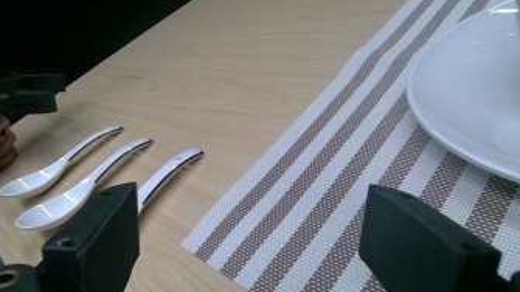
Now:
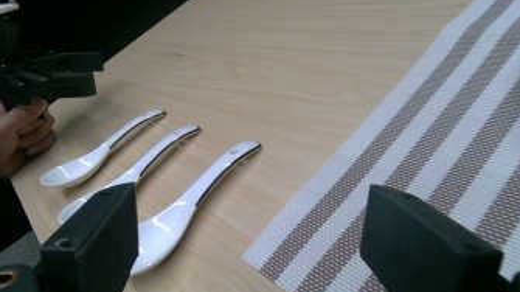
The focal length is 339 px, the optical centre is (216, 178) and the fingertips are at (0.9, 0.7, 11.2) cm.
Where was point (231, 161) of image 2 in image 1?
[176, 165]
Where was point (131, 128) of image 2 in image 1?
[89, 142]
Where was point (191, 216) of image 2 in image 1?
[138, 213]
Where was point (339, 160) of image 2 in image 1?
[265, 161]
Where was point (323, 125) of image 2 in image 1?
[255, 133]
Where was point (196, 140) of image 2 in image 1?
[148, 151]
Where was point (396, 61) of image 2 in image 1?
[317, 80]
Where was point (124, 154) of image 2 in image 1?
[82, 166]
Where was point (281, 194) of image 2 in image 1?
[217, 191]
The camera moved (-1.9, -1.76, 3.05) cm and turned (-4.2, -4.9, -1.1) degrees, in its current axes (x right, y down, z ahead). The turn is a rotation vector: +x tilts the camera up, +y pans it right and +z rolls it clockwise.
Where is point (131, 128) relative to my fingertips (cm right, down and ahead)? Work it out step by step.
In image 1: (89, 142)
Lens distortion: small
Without the rotation = (89, 142) rotated by (4.2, 4.9, 1.1) degrees = (121, 116)
Shift in y = 116 - 128 = -12 px
Pixels from centre = 116 - 178 = -62 px
Depth = (focal length · move down - pixels from centre · move ahead) / shift = (339 · (-1.76) - (-62) · 3.05) / (-12) = (-596.64 - (-189.1)) / (-12) = -407.54 / (-12) = 34.0 cm
Right of the camera = (x - centre x) · depth / focal length = (131 - 216) · 34.0 / 339 = -8.5 cm
Down from the camera = (y - centre y) · depth / focal length = (128 - 178) · 34.0 / 339 = -5.0 cm
From the fingertips = (right, down, depth) - fingertips = (-8.5, -5.0, 34.0) - (0.9, 0.7, 11.2) = (-9.4, -5.7, 22.8) cm
Between the fingers? no
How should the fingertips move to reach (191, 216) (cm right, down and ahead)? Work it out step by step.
In image 1: (138, 213)
Lens distortion: small
Without the rotation = (138, 213) rotated by (4.2, 4.9, 1.1) degrees = (168, 186)
Shift in y = 186 - 216 = -30 px
Pixels from centre = 186 - 178 = 8 px
Depth = (focal length · move down - pixels from centre · move ahead) / shift = (339 · (-1.76) - 8 · 3.05) / (-30) = (-596.64 - 24.4) / (-30) = -621.04 / (-30) = 20.7 cm
Right of the camera = (x - centre x) · depth / focal length = (191 - 216) · 20.7 / 339 = -1.5 cm
Down from the camera = (y - centre y) · depth / focal length = (216 - 178) · 20.7 / 339 = 2.3 cm
From the fingertips = (right, down, depth) - fingertips = (-1.5, 2.3, 20.7) - (0.9, 0.7, 11.2) = (-2.4, 1.6, 9.5) cm
Between the fingers? no
